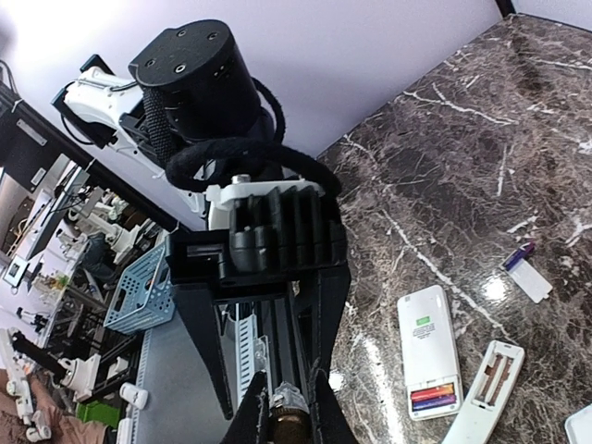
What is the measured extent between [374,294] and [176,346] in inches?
18.06

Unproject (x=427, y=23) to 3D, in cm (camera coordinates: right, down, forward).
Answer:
(30.7, -43.4, 55.2)

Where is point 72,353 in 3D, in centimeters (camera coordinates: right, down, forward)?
(-181.9, 111.2, 210.6)

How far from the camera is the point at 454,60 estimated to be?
1.757ft

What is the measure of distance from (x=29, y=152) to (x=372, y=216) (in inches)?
34.04

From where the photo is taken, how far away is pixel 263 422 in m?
0.064

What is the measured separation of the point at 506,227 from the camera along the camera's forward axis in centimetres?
30.0

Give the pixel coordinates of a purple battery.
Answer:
[434,401]

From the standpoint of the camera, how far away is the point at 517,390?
0.202 m

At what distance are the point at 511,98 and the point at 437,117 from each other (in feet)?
0.446

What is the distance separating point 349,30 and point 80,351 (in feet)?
9.535

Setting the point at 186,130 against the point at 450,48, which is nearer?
the point at 186,130

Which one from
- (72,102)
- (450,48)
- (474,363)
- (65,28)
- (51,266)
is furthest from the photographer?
(51,266)

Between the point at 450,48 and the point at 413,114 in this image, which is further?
the point at 450,48

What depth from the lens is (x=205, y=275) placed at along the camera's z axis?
0.521 ft

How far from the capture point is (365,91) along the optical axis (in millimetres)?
636

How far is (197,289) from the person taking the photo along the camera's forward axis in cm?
15.0

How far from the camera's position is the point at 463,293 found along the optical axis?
29.8cm
